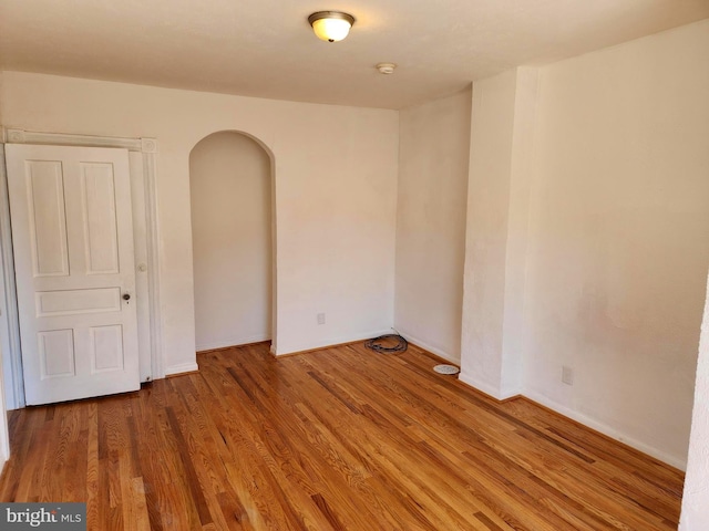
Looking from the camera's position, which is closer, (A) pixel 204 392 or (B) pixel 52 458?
(B) pixel 52 458

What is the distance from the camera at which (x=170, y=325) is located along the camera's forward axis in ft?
13.3

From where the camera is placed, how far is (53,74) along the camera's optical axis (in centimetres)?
342

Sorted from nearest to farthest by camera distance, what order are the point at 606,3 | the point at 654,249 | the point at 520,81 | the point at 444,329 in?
the point at 606,3 < the point at 654,249 < the point at 520,81 < the point at 444,329

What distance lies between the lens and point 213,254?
187 inches

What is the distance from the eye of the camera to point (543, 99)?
3.34 metres

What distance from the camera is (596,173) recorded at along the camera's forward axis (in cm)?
303

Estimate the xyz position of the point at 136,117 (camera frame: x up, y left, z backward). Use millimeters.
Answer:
(1203, 1771, -3734)

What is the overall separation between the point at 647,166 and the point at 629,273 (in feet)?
2.15

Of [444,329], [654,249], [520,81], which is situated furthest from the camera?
[444,329]

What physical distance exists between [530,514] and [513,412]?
116cm

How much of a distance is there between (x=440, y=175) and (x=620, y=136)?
1.76 meters

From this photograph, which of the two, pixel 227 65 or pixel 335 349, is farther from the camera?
pixel 335 349

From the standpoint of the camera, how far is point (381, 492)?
2500mm

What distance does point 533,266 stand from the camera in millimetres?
3514

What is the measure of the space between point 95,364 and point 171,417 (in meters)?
0.85

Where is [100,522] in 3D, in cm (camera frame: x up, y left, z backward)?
(-125, 124, -223)

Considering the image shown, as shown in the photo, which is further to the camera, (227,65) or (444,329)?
(444,329)

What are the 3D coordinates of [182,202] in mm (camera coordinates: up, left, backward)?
(542, 1491, -3973)

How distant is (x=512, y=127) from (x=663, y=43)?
0.99 m

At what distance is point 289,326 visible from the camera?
15.3ft

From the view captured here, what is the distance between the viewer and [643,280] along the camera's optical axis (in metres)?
2.79

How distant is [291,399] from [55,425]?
1.64 meters
